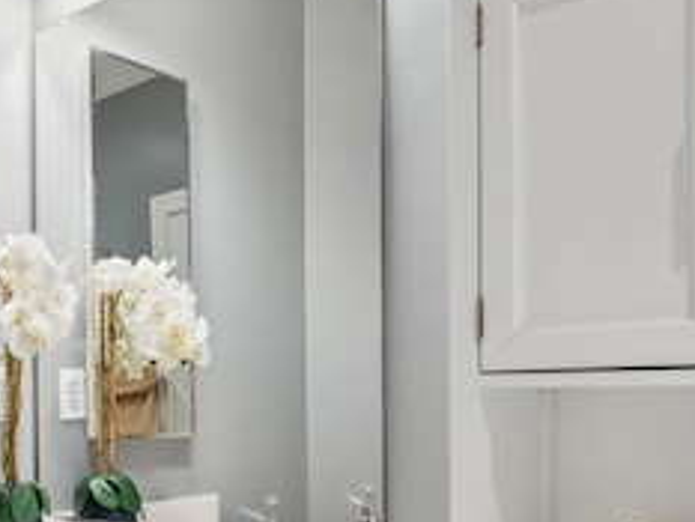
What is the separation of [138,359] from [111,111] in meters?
0.51

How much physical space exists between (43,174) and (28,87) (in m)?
0.20

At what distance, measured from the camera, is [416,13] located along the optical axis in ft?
4.81

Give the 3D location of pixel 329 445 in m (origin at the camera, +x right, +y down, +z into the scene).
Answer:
(-0.03, 0.30, 1.45)

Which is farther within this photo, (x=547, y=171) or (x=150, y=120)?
(x=150, y=120)

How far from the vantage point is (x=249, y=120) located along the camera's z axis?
164cm

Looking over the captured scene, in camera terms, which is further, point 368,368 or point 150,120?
point 150,120

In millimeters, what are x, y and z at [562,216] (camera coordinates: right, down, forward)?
(226, -42, 1008)

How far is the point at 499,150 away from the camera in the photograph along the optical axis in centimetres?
106

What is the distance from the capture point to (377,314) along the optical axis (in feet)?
4.65

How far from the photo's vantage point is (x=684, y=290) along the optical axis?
917 millimetres

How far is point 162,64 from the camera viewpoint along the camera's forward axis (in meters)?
1.82

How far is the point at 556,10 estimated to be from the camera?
1.05 m

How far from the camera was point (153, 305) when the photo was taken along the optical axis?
5.70 feet

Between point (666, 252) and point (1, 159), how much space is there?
1.51 m

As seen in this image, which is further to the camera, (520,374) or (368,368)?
(368,368)

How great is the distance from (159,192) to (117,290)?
0.21 meters

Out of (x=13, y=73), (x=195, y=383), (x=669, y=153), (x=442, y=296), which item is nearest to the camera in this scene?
(x=669, y=153)

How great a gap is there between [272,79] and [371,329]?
48 centimetres

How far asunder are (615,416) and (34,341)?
3.38 ft

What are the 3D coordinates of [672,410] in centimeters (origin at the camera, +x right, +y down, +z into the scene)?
(40, 19, 115)

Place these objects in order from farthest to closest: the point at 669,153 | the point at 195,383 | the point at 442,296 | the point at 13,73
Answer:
the point at 13,73, the point at 195,383, the point at 442,296, the point at 669,153

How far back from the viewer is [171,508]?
5.53 feet
